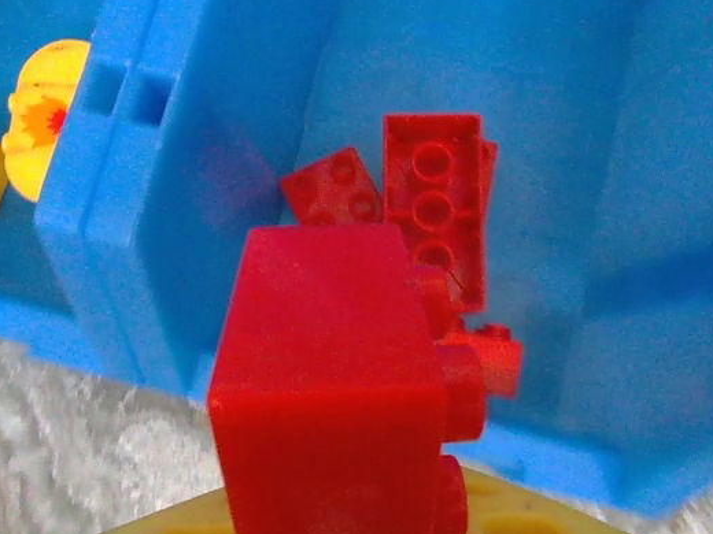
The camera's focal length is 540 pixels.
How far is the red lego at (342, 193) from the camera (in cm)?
20.7
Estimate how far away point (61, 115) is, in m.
0.195
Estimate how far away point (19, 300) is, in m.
0.170
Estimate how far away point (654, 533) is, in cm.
20.1
